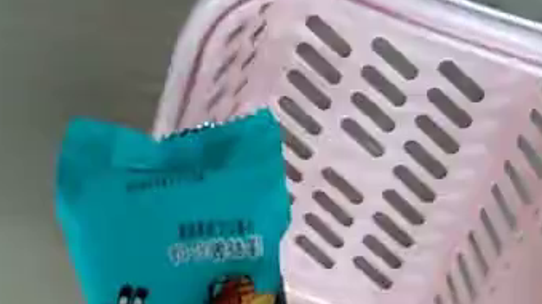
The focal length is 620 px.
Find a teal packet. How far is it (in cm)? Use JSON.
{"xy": [173, 221], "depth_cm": 11.9}
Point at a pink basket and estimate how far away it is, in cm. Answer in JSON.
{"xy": [507, 181], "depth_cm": 34.3}
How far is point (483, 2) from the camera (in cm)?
34.8
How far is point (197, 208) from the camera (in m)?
0.120
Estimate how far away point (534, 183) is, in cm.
31.3
